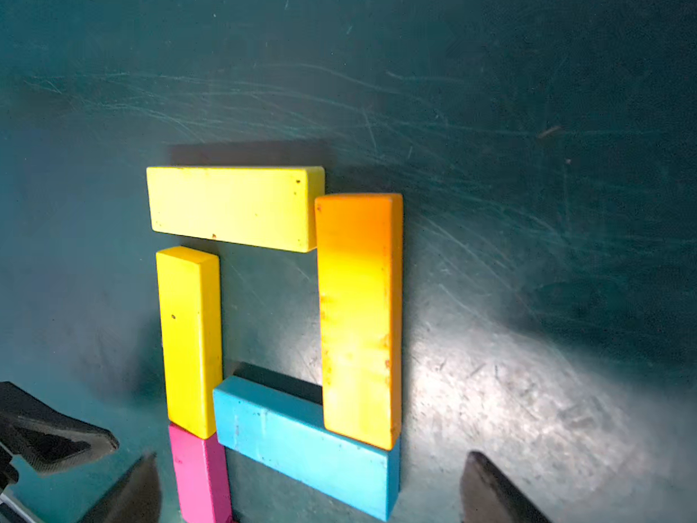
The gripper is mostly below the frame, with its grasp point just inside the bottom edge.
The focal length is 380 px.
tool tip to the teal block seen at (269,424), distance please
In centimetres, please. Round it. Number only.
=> 8
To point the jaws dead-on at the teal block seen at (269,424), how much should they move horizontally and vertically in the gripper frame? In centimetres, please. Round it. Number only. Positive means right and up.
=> -2, -5
